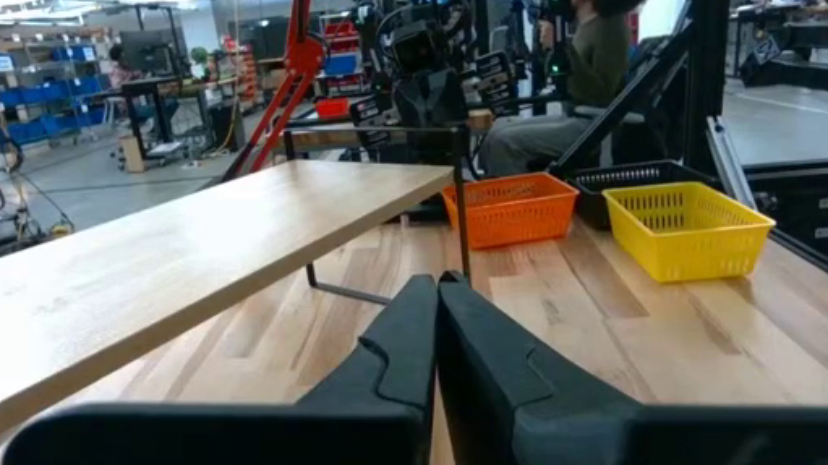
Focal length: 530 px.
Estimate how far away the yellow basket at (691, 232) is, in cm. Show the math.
Actual size ~ 15.2 cm
Opposite edges: (615, 237), (773, 224)
Size in pixels = sqrt((773 - 615)**2 + (237 - 224)**2) = 159 px
Distance from the camera = focal length * actual size / size in pixels = 530 * 15.2 / 159 = 50.7 cm
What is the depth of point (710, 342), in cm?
41.1
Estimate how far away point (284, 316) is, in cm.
53.8
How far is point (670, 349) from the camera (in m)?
0.410
